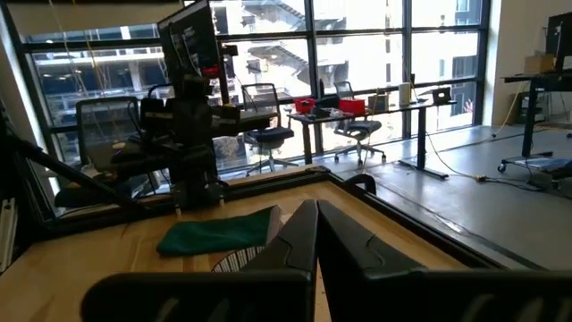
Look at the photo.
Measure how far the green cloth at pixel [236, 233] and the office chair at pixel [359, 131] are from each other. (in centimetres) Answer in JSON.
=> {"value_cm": 331.3}
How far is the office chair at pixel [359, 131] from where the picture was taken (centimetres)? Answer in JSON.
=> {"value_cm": 370.7}
